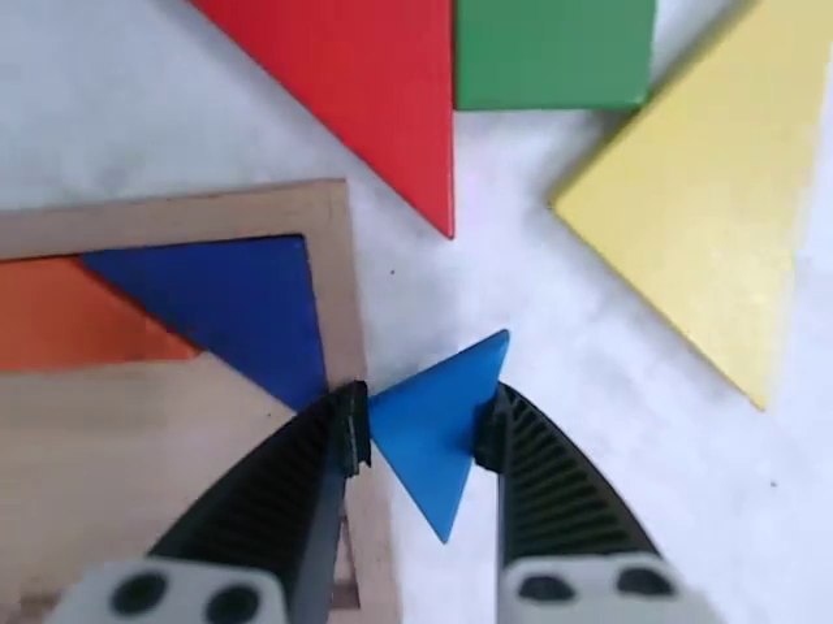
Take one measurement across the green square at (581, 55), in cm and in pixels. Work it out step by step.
True size ~ 3.6 cm
Opposite edges: (454, 55), (651, 55)
Size in pixels = 651 - 454 = 197 px
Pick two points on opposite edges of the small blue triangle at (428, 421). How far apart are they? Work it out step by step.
True size ~ 2.4 cm
Opposite edges: (368, 402), (474, 436)
Size in pixels = sqrt((474 - 368)**2 + (436 - 402)**2) = 111 px
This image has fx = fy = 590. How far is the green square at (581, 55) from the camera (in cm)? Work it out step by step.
Distance from the camera = focal length * true size / size in pixels = 590 * 3.6 / 197 = 10.8 cm
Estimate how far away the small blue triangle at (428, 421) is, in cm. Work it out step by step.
Distance from the camera = focal length * true size / size in pixels = 590 * 2.4 / 111 = 12.8 cm
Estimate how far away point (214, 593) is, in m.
0.071
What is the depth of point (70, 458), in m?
0.152
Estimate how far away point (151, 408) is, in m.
0.146
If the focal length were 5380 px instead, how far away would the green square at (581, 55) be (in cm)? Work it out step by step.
Distance from the camera = focal length * true size / size in pixels = 5380 * 3.6 / 197 = 98.3 cm
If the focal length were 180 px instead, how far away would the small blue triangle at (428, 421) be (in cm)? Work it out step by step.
Distance from the camera = focal length * true size / size in pixels = 180 * 2.4 / 111 = 3.9 cm
